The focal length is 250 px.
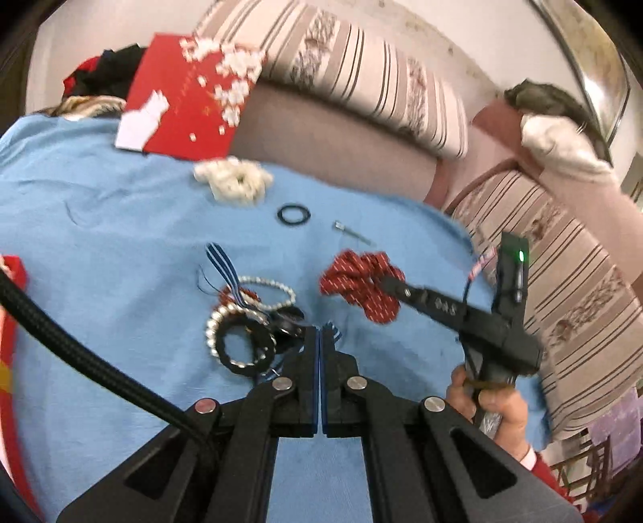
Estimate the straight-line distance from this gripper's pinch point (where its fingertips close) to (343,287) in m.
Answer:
0.130

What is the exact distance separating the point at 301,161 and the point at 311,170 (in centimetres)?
3.4

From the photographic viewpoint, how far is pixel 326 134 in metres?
0.499

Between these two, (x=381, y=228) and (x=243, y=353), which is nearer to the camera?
(x=243, y=353)

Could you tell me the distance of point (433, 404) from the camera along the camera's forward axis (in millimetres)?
63

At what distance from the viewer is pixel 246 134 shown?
1.498ft

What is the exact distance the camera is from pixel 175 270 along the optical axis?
22.8 centimetres

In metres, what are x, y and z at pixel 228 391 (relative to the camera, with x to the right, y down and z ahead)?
(-0.078, 0.105, 0.183)

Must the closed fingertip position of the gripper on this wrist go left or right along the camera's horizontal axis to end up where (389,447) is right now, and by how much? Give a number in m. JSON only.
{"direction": "right", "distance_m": 0.018}

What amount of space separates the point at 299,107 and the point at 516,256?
49.3cm

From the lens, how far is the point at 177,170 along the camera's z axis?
34.0cm

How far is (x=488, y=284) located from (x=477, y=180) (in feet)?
1.094

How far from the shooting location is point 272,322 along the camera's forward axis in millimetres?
227

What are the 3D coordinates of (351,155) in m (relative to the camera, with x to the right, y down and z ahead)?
(0.076, -0.269, 0.541)

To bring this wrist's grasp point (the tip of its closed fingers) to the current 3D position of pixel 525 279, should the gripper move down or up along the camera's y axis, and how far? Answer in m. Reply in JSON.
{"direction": "up", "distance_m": 0.026}

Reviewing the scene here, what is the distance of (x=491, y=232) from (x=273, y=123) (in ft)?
2.110

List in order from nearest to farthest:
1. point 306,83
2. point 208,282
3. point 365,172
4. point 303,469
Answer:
point 303,469, point 208,282, point 306,83, point 365,172

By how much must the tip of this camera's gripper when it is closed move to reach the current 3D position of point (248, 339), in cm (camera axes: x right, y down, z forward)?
(-6.9, 3.3, 9.5)

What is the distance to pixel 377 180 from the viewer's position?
59.4 cm

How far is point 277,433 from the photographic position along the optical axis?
66 mm

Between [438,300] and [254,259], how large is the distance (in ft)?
0.687

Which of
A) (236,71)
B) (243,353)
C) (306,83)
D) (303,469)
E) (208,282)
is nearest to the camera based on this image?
(303,469)

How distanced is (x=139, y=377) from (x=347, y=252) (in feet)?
0.785

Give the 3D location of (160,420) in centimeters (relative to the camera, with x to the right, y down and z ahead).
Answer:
(-12.6, 11.9, 13.7)

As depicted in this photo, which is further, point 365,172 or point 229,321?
point 365,172

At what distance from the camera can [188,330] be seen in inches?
7.92

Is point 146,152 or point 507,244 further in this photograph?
point 146,152
